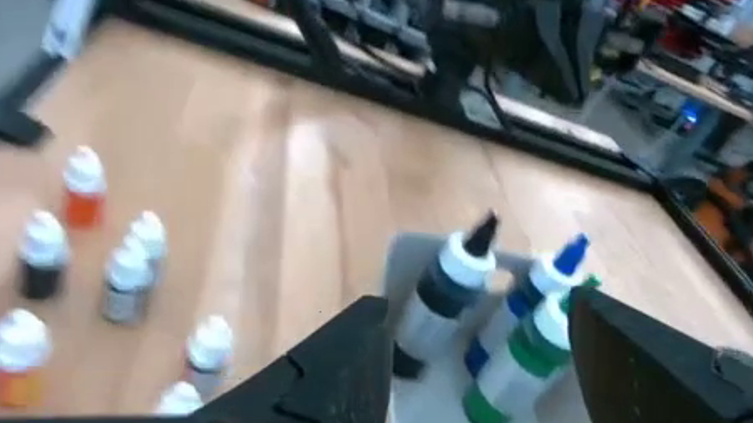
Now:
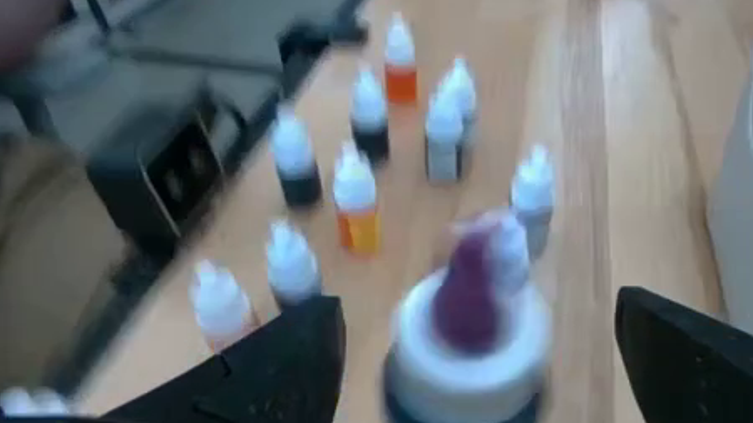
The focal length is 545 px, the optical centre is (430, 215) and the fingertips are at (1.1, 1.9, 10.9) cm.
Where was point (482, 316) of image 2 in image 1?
out of view
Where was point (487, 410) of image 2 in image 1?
out of view
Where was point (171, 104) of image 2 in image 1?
out of view
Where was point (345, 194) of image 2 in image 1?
[8, 354]
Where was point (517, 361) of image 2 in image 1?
out of view
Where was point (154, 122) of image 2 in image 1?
out of view
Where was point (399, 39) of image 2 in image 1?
[84, 164]
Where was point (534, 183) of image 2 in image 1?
[214, 346]
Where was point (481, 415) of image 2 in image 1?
out of view
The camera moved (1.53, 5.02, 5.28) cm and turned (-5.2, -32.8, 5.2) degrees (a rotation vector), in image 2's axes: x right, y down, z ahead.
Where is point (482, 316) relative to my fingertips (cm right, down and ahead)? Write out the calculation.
Same point in image 1: out of view, so can't triangulate
Depth ≈ 8.5 cm
Right of the camera = (x − centre x) × depth / focal length = (482 − 430) × 8.5 / 545 = 0.8 cm
Down from the camera = (y − centre y) × depth / focal length = (316 − 215) × 8.5 / 545 = 1.6 cm
Offset = (right, down, depth) − fingertips = (0.8, 1.6, 8.5) − (1.1, 1.9, 10.9) = (-0.3, -0.3, -2.4) cm
Would closing now pinch that exact spot? maybe
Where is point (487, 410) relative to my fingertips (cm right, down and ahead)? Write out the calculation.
Same point in image 1: out of view, so can't triangulate
Depth ≈ 9.2 cm
Right of the camera = (x − centre x) × depth / focal length = (487 − 430) × 9.2 / 545 = 1.0 cm
Down from the camera = (y − centre y) × depth / focal length = (410 − 215) × 9.2 / 545 = 3.3 cm
Offset = (right, down, depth) − fingertips = (1.0, 3.3, 9.2) − (1.1, 1.9, 10.9) = (-0.1, 1.4, -1.7) cm
Would closing now pinch that exact spot? yes
